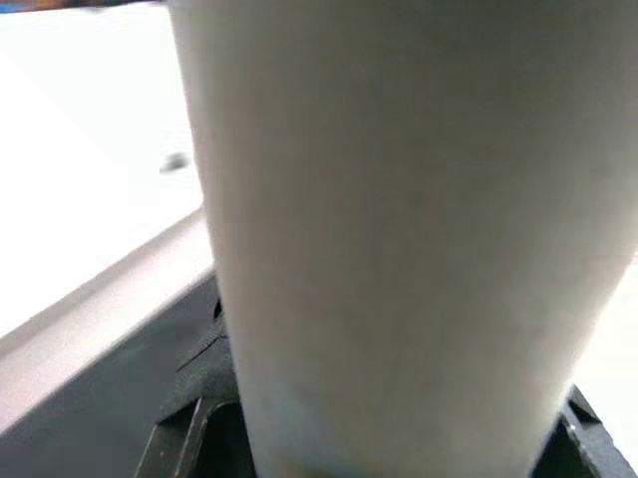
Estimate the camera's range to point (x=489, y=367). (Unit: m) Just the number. 0.052
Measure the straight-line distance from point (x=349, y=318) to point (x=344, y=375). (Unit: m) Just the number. 0.010
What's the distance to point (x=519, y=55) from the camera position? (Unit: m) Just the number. 0.036
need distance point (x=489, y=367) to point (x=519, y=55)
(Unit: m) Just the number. 0.037
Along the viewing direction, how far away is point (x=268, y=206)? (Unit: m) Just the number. 0.045
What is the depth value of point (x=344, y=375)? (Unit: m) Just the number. 0.054
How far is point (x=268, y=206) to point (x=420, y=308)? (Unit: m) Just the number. 0.021
